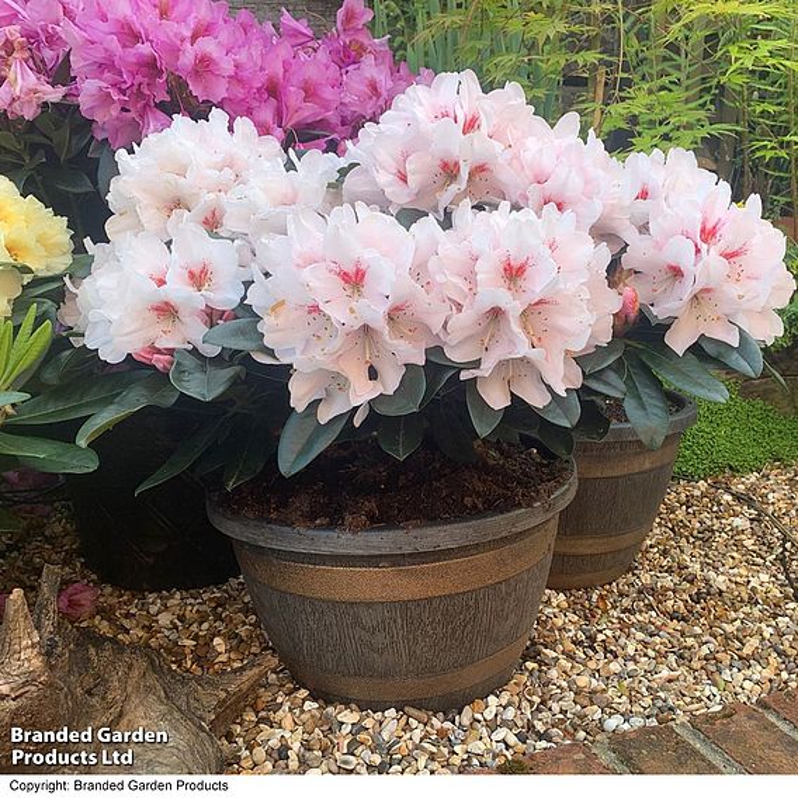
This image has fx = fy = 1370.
Is the second barrel planter at (x=614, y=502) nearer to the point the photo was taken from than the rhododendron plant at (x=417, y=285)? No.
Say whether the planter rim at (x=391, y=534) is located less than 57 cm from the camera that shot this. No.
need distance the planter rim at (x=391, y=534) to the rhododendron plant at (x=417, y=285)
Give it in centimetres. Somewhere around 28 cm.
What's the depth to the barrel-shaped planter at (x=399, y=600)? Give it in centimetres. It's about 144 cm away.
For this photo, is the surface at (x=672, y=517) or the surface at (x=680, y=344) closer to the camera? The surface at (x=680, y=344) is nearer.
distance camera the surface at (x=505, y=287)
Give it in centimetres. Close to 128 cm.
